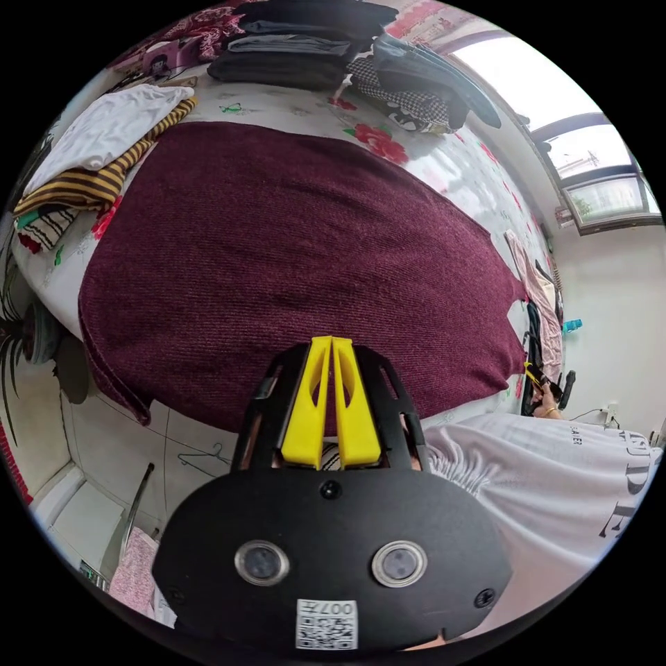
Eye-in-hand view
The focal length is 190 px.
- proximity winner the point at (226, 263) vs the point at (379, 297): the point at (226, 263)
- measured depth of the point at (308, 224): 23.1 cm
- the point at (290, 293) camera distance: 21.2 cm
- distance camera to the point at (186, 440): 84.3 cm
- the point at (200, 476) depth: 84.9 cm
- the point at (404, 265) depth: 27.6 cm
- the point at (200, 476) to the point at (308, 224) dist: 142.4 cm
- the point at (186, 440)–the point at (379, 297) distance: 127.1 cm
